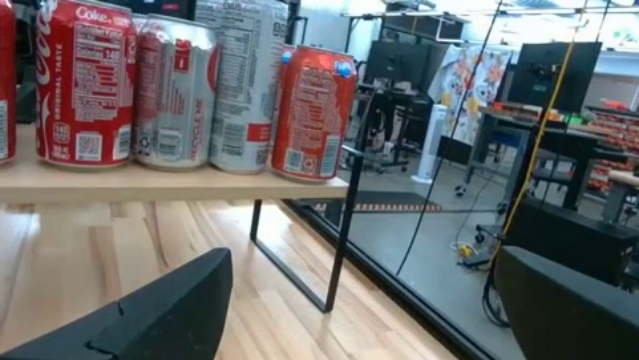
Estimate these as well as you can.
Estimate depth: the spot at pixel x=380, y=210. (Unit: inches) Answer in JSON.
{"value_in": 140.1}
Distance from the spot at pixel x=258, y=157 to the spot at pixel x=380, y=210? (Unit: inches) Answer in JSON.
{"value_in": 126.9}
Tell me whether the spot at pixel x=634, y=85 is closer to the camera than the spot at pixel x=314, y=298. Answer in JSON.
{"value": false}
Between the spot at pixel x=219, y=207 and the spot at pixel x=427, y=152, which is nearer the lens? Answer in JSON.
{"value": "spot at pixel x=219, y=207"}
